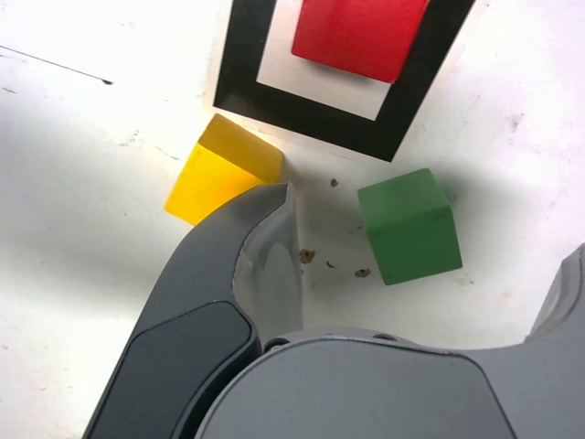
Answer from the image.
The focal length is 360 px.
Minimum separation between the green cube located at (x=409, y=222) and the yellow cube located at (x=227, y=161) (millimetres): 45
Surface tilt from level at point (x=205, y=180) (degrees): 2
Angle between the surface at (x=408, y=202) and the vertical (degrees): 1
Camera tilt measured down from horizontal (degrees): 56
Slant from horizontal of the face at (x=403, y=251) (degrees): 4
